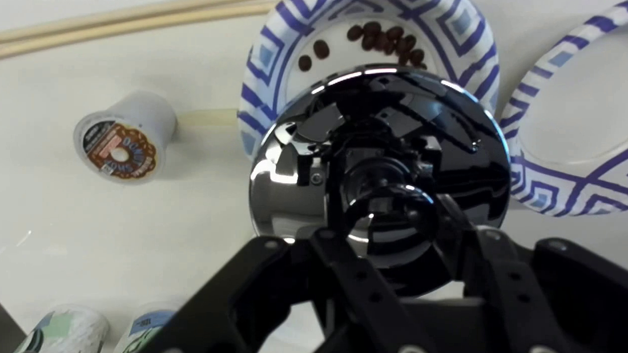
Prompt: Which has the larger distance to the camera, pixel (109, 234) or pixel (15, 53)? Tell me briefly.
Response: Pixel (109, 234), I'd say.

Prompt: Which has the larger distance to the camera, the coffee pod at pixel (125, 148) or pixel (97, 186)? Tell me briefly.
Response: Pixel (97, 186), I'd say.

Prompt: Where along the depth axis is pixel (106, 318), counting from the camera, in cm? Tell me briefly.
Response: 38.3 cm, roughly.

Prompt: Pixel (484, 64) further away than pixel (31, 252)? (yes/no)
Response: no

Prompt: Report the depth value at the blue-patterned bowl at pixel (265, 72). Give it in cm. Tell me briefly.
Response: It's about 19.2 cm away.

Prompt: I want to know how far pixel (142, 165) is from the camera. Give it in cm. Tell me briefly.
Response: Roughly 21.8 cm from the viewpoint.

